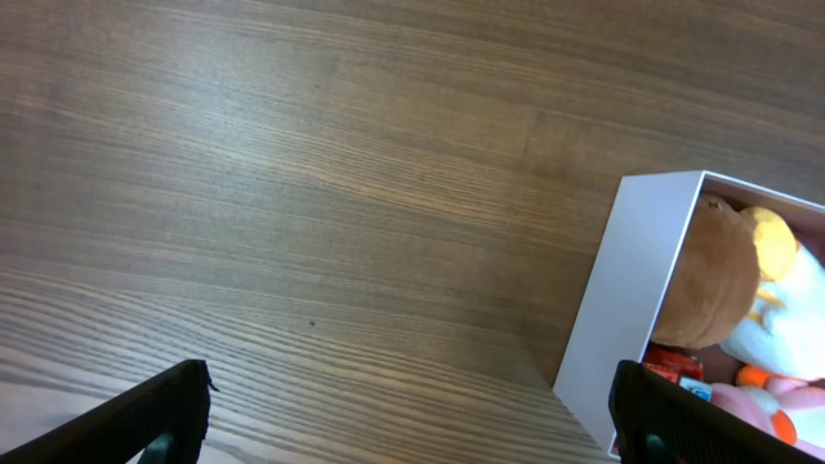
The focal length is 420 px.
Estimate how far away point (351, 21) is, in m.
0.322
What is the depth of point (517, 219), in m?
0.341
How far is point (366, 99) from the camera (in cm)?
32.7
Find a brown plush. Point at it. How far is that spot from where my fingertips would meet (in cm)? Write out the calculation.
Where the fingertips would meet: pixel (409, 381), depth ≈ 9.5 cm
Brown plush: pixel (714, 281), depth ≈ 26.5 cm
Forward = object depth - fingertip depth = 26.5 - 9.5 = 17.0 cm
Right of the fingertips ≈ 19.4 cm
Down from the fingertips ≈ -0.3 cm
Straight-line distance = sqrt(forward^2 + right^2 + down^2) = sqrt(17.0^2 + 19.4^2 + (-0.3)^2) = 25.8 cm
